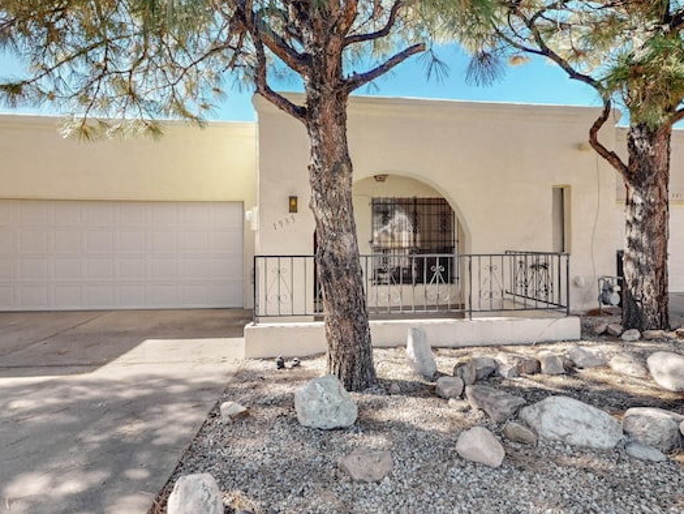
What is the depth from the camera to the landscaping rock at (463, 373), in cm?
396.9
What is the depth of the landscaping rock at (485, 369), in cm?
407.0
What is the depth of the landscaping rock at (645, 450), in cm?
271.9
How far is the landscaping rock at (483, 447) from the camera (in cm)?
266.0
